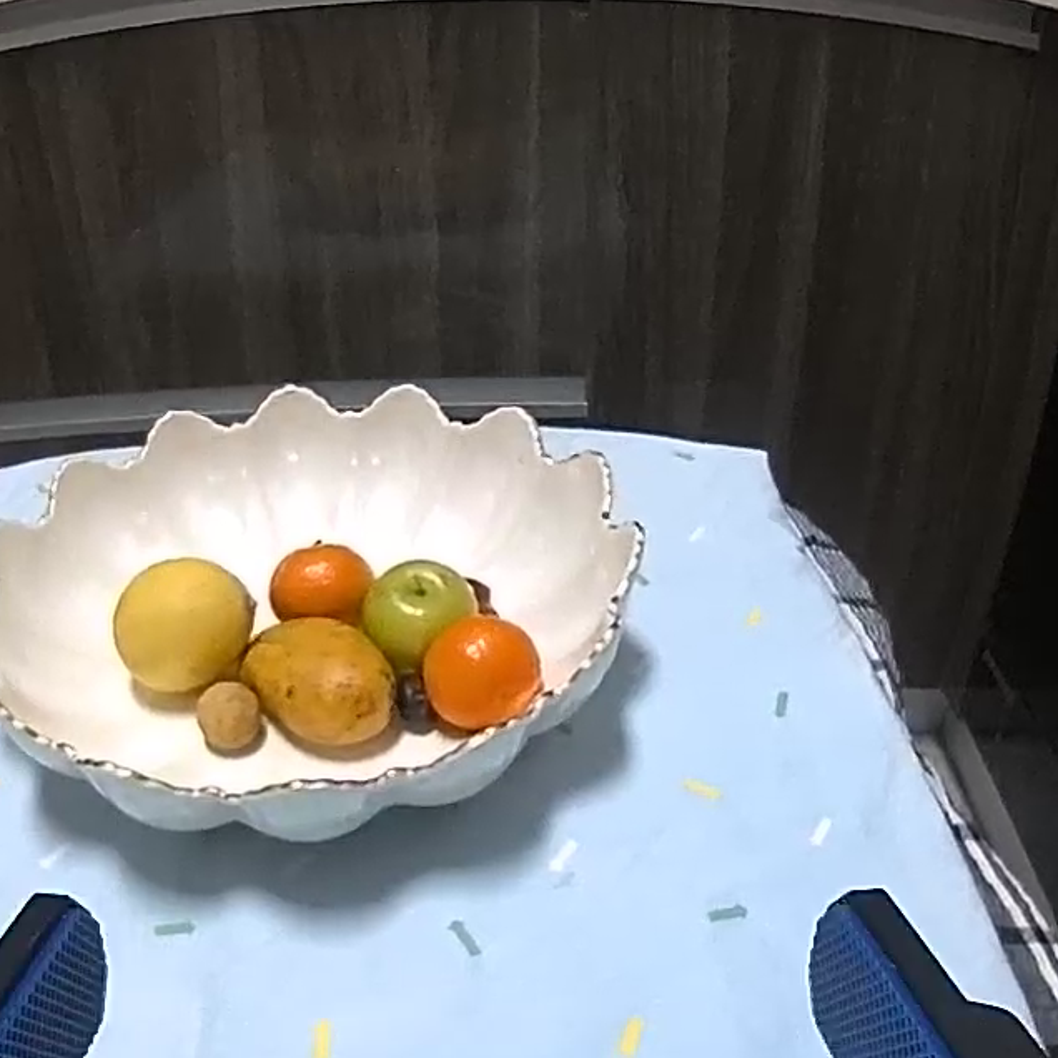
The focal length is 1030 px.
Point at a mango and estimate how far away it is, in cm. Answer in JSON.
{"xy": [320, 686], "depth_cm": 38.6}
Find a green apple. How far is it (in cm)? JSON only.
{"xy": [416, 611], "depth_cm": 41.0}
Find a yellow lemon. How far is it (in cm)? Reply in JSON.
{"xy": [183, 624], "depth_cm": 40.3}
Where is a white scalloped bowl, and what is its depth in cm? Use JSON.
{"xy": [306, 474], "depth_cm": 52.5}
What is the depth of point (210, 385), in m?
0.817
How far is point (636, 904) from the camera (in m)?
0.342
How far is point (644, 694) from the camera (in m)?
0.428
